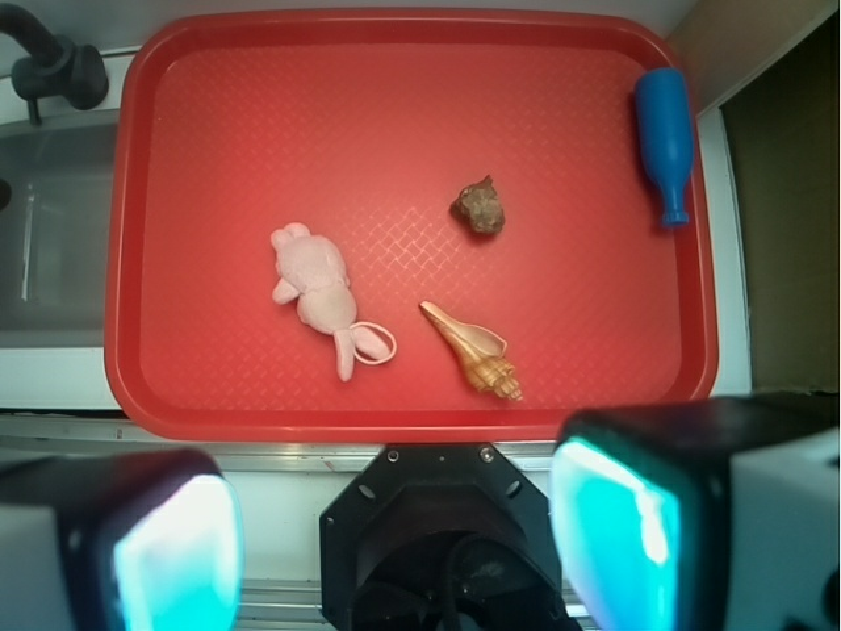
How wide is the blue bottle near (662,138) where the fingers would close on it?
3.4 centimeters.

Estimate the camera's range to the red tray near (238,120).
29.9 centimeters.

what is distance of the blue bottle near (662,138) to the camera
28.2 centimeters.

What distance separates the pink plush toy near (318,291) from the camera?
25.9 centimeters.

